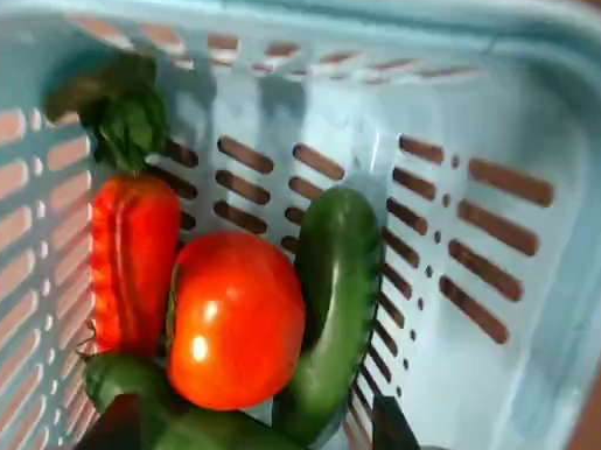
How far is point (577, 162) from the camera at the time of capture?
0.428 feet

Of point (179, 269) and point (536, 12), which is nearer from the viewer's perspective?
point (536, 12)

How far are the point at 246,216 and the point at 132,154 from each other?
0.072 meters

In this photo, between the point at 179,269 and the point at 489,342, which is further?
the point at 179,269

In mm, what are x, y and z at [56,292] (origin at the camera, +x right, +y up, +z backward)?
(-103, -28, -186)

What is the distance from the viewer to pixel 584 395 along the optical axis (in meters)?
0.137

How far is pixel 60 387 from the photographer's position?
0.197 m

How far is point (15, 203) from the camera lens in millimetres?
148

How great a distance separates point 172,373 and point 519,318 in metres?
0.153

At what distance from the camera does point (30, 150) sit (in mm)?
156

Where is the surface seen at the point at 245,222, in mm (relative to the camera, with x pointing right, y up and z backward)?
(-32, 1, -260)

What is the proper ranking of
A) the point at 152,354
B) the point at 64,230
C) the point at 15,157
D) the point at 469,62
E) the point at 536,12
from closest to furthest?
1. the point at 536,12
2. the point at 469,62
3. the point at 15,157
4. the point at 64,230
5. the point at 152,354

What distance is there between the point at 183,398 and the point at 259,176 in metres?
0.124

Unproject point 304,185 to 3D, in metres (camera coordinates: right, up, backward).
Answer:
(0.002, 0.022, -0.258)

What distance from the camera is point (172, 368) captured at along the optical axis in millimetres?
211

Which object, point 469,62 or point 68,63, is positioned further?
point 68,63

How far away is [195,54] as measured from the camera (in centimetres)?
16.8

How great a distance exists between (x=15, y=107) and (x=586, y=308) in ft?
0.605

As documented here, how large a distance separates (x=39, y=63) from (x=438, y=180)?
0.524 feet

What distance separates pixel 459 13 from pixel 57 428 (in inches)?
8.83

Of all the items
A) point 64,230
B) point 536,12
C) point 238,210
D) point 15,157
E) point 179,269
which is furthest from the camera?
point 238,210

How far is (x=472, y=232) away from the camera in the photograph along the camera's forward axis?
0.179 meters

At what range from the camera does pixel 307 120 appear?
0.246 m
